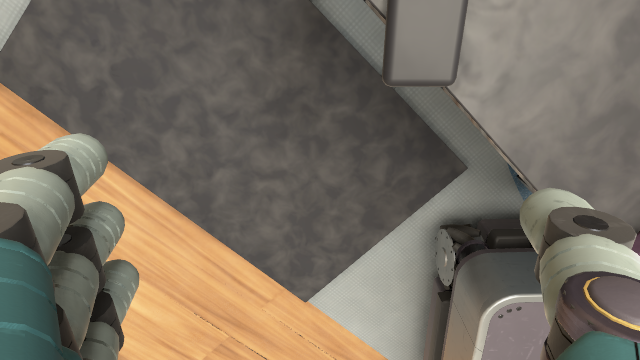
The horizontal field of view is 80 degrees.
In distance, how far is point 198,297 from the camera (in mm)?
972

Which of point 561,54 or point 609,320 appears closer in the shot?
point 609,320

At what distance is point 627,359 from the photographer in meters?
0.10

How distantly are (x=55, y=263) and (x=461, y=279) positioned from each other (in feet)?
2.25

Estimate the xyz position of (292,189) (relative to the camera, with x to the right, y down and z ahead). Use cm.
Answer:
(-5.8, 2.0, 81.1)

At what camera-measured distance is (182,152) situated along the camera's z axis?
77.1 centimetres

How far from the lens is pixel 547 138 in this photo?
0.34m

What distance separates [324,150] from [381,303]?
44.2 cm

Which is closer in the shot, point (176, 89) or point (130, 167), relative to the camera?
point (176, 89)

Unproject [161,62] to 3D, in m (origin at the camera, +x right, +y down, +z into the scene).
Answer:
(-0.290, -0.215, 0.697)

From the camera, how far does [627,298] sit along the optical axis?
112mm

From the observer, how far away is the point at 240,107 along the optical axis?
73.5 cm

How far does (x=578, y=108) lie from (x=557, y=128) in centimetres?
2.3

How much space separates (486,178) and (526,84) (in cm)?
53.9

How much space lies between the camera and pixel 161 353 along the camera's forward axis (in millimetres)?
1052

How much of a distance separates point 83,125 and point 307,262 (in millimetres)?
546

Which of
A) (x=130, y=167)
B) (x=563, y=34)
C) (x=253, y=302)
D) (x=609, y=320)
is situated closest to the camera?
(x=609, y=320)

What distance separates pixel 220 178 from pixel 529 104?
611 millimetres

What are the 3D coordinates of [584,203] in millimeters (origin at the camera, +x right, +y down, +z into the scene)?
(126, 11, 182)

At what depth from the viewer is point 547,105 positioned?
33.1 cm

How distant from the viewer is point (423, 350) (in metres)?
1.04

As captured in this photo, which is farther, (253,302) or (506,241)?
(253,302)

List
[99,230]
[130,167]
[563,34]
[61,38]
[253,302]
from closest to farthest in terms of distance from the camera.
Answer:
[99,230] → [563,34] → [61,38] → [130,167] → [253,302]
